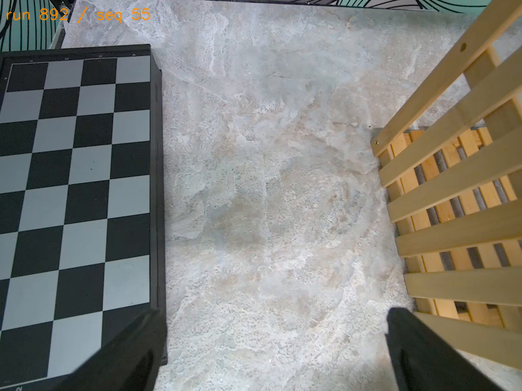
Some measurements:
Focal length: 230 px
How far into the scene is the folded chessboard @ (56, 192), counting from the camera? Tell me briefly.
About 21 cm.
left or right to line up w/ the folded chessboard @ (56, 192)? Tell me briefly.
From what I can see, left.
